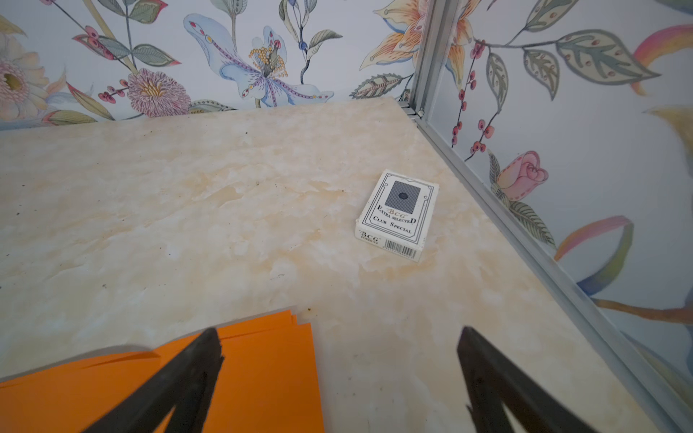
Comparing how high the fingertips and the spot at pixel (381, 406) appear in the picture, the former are higher.
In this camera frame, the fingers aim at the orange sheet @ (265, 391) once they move down.
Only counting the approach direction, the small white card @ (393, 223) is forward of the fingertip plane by 15 cm.
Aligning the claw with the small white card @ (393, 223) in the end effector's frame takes 5 cm right and 3 cm down.
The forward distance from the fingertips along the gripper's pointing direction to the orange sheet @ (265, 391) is 3 cm.
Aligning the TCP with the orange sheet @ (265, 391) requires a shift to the left.
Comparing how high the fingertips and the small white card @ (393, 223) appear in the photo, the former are lower.
